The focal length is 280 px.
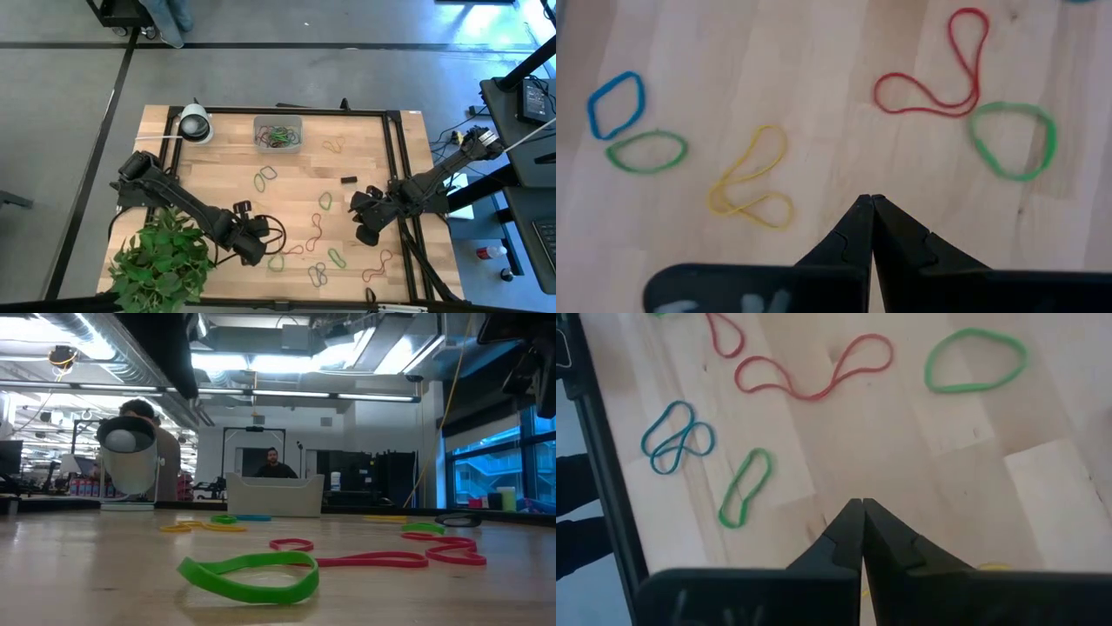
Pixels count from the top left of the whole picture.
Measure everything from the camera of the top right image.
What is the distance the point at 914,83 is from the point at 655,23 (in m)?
0.239

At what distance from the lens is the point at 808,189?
0.728 ft

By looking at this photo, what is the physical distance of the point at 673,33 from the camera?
0.251 meters

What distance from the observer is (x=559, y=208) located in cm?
25.6

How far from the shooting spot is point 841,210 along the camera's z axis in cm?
21.7

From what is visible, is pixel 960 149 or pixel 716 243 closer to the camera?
pixel 960 149

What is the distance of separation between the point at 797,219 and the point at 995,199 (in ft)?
0.486

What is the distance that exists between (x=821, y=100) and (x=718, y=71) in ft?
0.315

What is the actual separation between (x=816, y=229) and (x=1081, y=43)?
0.236 metres

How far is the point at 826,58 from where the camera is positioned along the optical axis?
227mm

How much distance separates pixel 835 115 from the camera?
0.223 metres

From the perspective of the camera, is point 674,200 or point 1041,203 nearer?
point 1041,203

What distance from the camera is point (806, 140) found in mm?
225

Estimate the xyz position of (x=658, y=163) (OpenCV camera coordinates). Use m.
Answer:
(-0.156, 0.003, 0.244)

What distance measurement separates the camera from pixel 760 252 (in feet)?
0.735

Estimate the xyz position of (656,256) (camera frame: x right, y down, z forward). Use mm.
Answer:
(-154, 83, 238)

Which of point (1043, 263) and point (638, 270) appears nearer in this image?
point (1043, 263)
